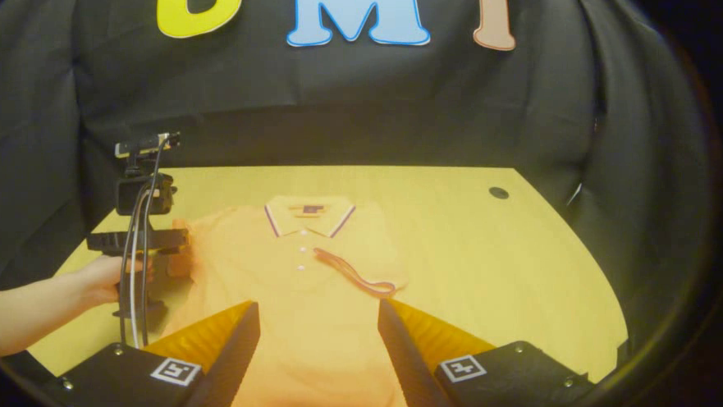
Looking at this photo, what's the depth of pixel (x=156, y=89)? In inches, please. 19.5 inches
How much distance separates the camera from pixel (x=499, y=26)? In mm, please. 480 millimetres
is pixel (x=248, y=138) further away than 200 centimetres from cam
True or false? False
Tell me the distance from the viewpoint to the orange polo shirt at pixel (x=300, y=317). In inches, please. 12.1 inches
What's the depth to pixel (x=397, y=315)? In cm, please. 13.3 centimetres
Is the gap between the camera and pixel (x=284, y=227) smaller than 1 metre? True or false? True
